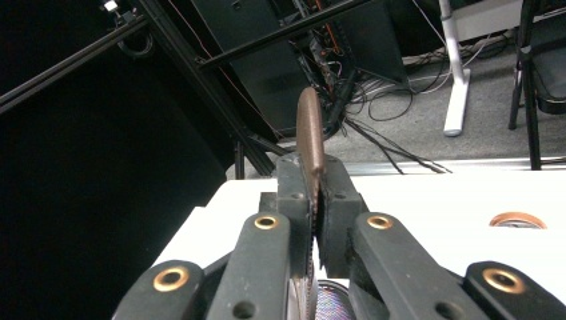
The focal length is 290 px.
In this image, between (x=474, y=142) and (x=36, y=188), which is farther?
(x=474, y=142)

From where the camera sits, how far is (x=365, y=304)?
6.7 cm

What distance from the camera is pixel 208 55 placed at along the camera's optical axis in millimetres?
1372

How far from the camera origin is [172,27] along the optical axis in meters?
1.250

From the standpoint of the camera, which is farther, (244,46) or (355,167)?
(355,167)

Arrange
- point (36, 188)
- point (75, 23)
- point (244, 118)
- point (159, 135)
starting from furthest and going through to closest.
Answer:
1. point (244, 118)
2. point (159, 135)
3. point (75, 23)
4. point (36, 188)

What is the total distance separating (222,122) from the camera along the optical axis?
1.504 m

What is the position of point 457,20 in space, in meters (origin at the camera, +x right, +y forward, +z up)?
(0.770, 1.268, 0.612)

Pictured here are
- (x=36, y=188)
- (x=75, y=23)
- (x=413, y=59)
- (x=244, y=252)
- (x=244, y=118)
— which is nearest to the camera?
(x=244, y=252)

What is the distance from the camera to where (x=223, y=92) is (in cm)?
145.9

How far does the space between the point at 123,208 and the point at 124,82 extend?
0.531 m

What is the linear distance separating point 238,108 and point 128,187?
2.171ft

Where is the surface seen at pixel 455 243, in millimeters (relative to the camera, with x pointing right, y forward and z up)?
(184, 307, -90)

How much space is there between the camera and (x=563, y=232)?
0.874 ft

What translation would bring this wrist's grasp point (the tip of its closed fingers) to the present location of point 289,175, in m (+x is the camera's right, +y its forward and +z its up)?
(-0.007, -0.017, 0.001)

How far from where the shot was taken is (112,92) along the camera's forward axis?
3.844ft

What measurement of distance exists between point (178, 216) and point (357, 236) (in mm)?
1463

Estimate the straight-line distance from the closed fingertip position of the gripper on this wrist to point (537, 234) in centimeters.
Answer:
29.3

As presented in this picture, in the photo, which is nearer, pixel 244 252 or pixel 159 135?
pixel 244 252

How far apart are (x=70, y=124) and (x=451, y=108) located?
1585 mm

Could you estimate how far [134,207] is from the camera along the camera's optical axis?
1233mm

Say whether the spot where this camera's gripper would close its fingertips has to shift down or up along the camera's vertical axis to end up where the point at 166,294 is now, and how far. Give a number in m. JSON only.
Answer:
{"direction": "down", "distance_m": 0.017}

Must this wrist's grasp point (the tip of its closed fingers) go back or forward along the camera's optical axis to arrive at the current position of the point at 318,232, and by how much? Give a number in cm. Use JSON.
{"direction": "back", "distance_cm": 2.6}

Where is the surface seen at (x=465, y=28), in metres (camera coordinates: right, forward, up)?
(0.810, 1.276, 0.580)

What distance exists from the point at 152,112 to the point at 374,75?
127.2 centimetres

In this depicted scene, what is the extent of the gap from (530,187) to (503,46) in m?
1.620

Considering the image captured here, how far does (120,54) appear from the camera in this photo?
1.203m
